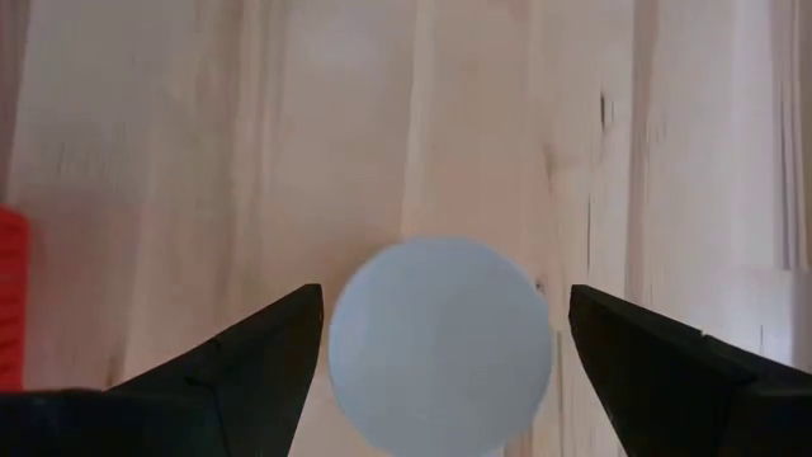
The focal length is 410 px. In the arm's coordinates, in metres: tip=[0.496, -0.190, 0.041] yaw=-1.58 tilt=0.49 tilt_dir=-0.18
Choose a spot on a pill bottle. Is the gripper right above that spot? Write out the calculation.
Pill bottle: pixel (440, 342)
Going straight down, the gripper lands at: (453, 299)
Error right in the picture: about -0.008 m
Error up in the picture: about -0.007 m
Picture right, in the arm's axes = (cos(yaw), sin(yaw)) = (cos(-1.58), sin(-1.58)) = (-0.009, -1.000)
Picture up, in the arm's axes = (-sin(yaw), cos(yaw)) = (1.000, -0.009)
Move = error right * picture right + error up * picture up = -0.008 * (-0.009, -1.000) + (-0.007) * (1.000, -0.009) = (-0.007, 0.008) m
New position = tip + move = (0.496, -0.190) + (-0.007, 0.008) = (0.489, -0.182) m
Distance to move = sqrt((-0.007)^2 + 0.008^2) = 0.011 m
Lined up (within 0.02 m)? 0.011 < 0.02, so yes
